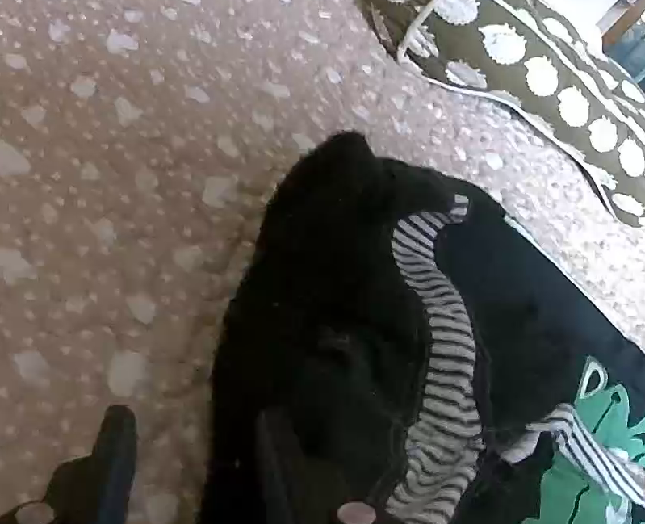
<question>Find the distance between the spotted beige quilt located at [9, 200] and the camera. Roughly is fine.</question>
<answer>roughly 6 in</answer>
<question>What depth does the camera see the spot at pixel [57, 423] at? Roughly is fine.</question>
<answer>roughly 5 in</answer>
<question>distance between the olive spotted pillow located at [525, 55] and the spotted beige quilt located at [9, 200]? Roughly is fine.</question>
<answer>roughly 15 in</answer>
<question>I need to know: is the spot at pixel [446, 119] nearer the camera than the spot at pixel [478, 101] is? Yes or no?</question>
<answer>yes</answer>
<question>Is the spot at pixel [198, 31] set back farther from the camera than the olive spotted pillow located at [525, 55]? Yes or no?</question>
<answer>no</answer>
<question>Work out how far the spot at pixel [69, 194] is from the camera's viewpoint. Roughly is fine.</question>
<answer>roughly 7 in</answer>
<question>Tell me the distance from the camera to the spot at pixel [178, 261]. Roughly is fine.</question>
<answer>roughly 7 in</answer>
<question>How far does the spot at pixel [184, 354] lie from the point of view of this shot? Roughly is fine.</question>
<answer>roughly 7 in</answer>
